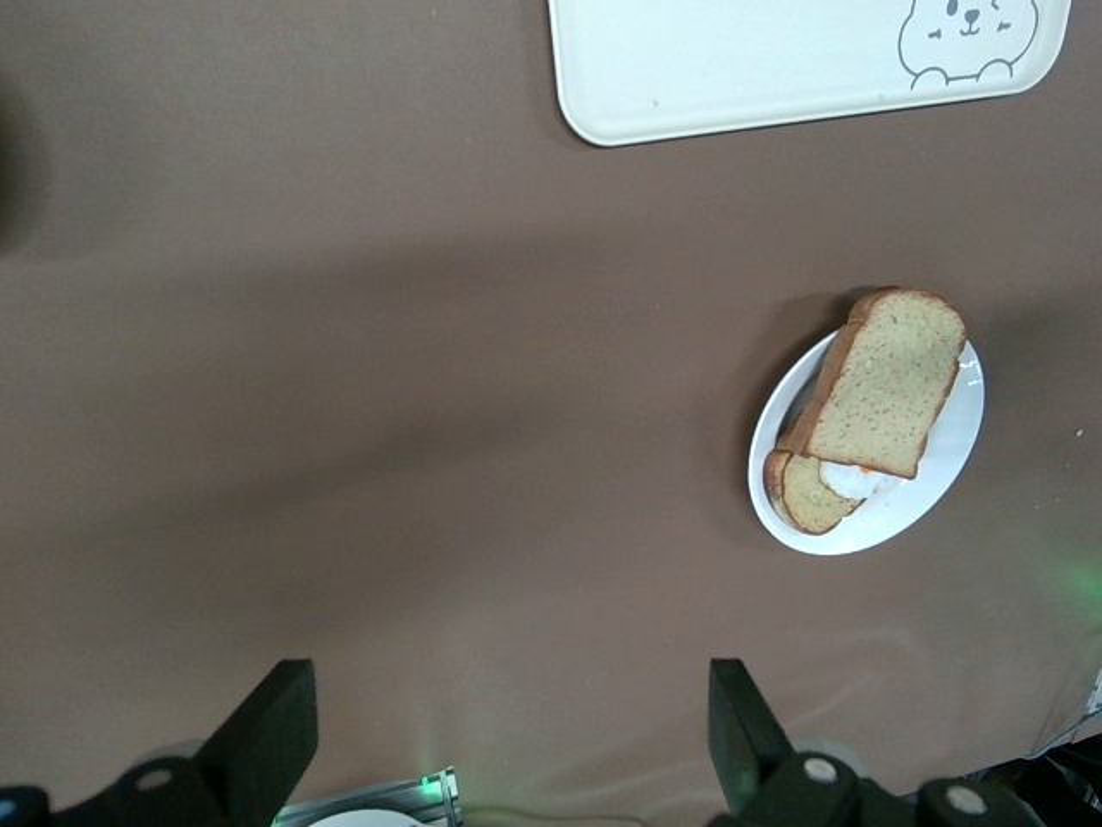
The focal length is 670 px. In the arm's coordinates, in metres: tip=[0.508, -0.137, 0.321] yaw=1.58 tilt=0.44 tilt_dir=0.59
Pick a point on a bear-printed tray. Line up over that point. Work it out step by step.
Bear-printed tray: pixel (648, 69)
Spot straight below the gripper: (420, 313)
Offset right in the picture ~ 0.157 m
Offset up in the picture ~ 0.145 m
Picture right, in the arm's axes = (cos(yaw), sin(yaw)) = (cos(1.58), sin(1.58)) = (-0.009, 1.000)
Picture up, in the arm's axes = (-sin(yaw), cos(yaw)) = (-1.000, -0.009)
Move = offset right * picture right + offset up * picture up = 0.157 * (-0.009, 1.000) + 0.145 * (-1.000, -0.009) = (-0.146, 0.156) m
New position = tip + move = (0.508, -0.137) + (-0.146, 0.156) = (0.362, 0.019) m
Length of the move = sqrt((-0.146)**2 + 0.156**2) = 0.214 m
Lined up before the move (within 0.02 m)? 0.214 >= 0.02, so no
